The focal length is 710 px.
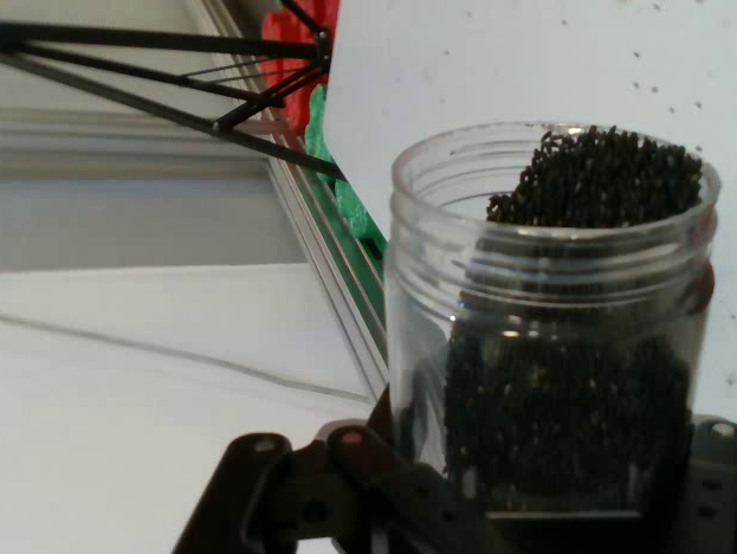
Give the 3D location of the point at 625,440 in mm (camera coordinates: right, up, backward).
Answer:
(44, -28, -125)

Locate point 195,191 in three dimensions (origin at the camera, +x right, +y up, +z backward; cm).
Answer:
(-26.5, 13.2, -110.1)

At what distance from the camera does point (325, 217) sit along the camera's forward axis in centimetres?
97.0

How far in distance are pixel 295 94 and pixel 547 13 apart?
2.318 feet

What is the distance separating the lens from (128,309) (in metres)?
0.855

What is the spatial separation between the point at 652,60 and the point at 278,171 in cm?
79.5

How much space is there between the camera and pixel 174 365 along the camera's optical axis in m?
0.798

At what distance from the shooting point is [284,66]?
1.171m

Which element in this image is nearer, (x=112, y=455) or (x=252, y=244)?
(x=112, y=455)

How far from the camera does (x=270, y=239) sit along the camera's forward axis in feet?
3.388

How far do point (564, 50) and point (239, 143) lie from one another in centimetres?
48.9

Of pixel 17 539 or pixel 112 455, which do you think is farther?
pixel 112 455

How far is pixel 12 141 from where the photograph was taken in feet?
3.336

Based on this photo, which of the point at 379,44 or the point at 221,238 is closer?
the point at 379,44

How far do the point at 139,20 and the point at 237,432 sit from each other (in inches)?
48.39

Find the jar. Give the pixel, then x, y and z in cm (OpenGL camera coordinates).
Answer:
(549, 333), at (3.0, -0.9, -11.8)

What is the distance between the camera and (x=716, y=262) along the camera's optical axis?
342mm

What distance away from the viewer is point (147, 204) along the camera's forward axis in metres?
1.043
